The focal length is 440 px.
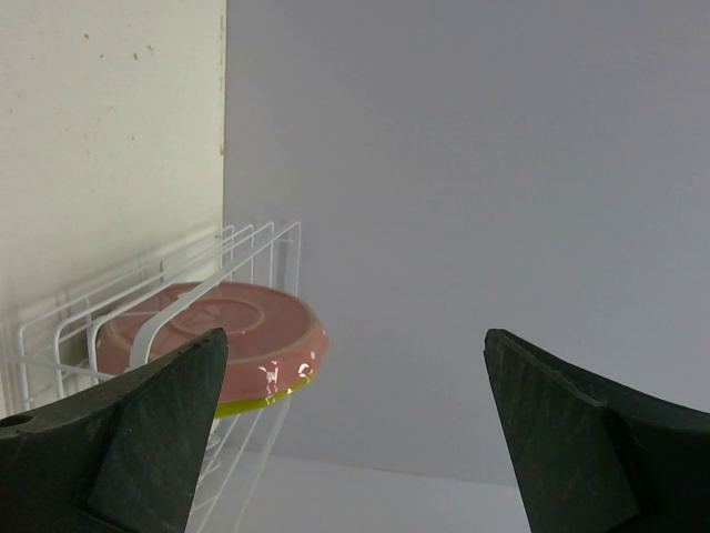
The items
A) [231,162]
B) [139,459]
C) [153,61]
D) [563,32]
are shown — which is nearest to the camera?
[139,459]

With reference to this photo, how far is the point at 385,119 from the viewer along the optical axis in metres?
0.583

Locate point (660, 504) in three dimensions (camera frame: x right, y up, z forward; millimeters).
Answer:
(45, -35, 64)

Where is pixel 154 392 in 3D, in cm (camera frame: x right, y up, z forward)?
(-4.6, -2.7, 9.7)

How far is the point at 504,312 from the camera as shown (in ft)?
2.104

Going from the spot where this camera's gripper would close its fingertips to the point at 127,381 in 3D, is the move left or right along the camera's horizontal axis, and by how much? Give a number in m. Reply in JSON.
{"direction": "left", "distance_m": 0.050}

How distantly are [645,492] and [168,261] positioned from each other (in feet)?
1.642

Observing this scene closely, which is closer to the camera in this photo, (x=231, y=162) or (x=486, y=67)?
(x=486, y=67)

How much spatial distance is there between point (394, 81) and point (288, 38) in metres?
0.148

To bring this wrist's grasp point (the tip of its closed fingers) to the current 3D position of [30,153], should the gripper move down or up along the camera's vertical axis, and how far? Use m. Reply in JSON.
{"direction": "up", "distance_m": 0.101}

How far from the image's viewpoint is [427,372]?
2.242 ft

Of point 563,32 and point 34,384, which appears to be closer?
point 34,384

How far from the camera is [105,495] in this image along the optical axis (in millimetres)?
78

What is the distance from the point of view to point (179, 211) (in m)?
0.504

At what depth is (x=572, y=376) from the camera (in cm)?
9.6

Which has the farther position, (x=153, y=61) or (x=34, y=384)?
(x=153, y=61)

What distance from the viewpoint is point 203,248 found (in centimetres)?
58.3

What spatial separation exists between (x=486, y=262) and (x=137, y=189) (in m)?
0.451

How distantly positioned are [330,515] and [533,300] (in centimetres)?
43.6

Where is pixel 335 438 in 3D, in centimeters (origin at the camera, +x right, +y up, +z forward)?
(-4.2, -28.4, 73.5)

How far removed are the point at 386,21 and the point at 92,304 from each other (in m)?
0.468

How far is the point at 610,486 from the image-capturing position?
76 millimetres

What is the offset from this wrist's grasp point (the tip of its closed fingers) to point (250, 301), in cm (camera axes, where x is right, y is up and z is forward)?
(-10.3, -0.7, 26.7)

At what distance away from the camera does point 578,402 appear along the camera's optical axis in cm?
8.6

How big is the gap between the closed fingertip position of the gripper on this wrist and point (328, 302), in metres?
0.521

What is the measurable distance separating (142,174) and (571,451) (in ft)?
1.436

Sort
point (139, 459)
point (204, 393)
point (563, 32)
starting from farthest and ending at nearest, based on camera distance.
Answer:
point (563, 32) → point (204, 393) → point (139, 459)
